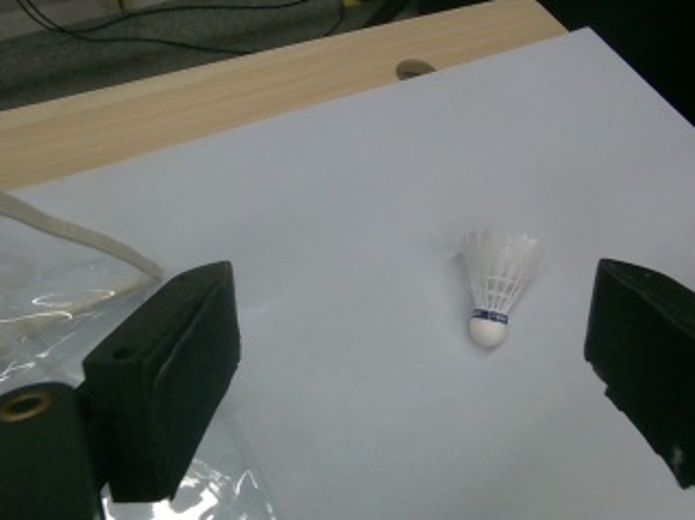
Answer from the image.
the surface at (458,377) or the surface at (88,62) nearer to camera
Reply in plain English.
The surface at (458,377) is in front.

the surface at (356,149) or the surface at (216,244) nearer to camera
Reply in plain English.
The surface at (216,244) is in front.

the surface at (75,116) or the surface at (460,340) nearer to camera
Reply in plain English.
The surface at (460,340) is in front.

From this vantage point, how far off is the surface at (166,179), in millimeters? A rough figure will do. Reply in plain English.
Looks like 367 millimeters.

